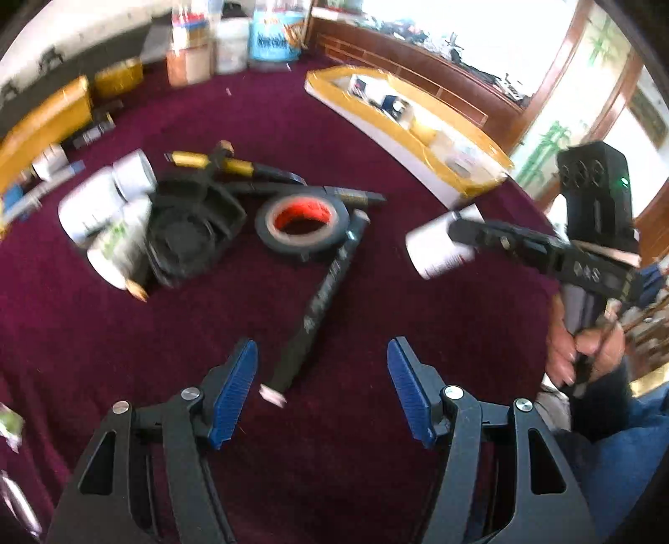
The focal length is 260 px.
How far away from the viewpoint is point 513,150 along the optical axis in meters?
0.687

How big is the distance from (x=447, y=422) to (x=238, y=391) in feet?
0.240

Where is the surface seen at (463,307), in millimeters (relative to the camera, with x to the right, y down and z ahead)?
(114, 26, 184)

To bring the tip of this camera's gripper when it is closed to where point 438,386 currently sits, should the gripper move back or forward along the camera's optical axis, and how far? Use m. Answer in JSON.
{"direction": "back", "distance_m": 0.054}

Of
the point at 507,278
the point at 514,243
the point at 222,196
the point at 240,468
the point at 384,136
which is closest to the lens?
the point at 240,468

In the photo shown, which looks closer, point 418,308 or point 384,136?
point 418,308

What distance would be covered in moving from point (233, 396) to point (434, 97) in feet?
3.681

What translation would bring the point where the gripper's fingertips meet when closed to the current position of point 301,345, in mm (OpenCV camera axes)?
(-10, 2, 3)

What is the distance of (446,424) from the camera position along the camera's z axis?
6.2 cm

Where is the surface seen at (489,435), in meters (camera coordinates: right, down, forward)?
(0.055, 0.053, 0.059)

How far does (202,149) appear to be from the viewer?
21.8 cm

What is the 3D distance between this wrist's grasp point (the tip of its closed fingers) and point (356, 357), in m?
0.032

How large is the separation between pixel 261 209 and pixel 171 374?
0.403ft

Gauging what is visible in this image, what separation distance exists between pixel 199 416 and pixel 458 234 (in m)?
0.166

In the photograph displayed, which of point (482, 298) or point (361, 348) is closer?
point (361, 348)

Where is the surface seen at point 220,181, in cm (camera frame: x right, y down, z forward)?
(-8.7, -7.9, 19.8)

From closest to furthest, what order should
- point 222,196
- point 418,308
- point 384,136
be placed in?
1. point 222,196
2. point 418,308
3. point 384,136

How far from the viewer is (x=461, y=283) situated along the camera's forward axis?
196 millimetres

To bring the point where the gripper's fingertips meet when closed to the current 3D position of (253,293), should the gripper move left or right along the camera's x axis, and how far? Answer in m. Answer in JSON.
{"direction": "left", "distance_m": 0.043}

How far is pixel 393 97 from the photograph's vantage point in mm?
323

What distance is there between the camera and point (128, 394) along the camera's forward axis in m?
0.107

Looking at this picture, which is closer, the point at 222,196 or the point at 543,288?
the point at 222,196

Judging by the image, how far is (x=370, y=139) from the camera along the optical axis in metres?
0.282

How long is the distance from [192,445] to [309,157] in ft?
0.815

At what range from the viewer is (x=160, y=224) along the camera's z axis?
0.123 meters

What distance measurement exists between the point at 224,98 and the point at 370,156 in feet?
0.737

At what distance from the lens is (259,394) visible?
0.128m
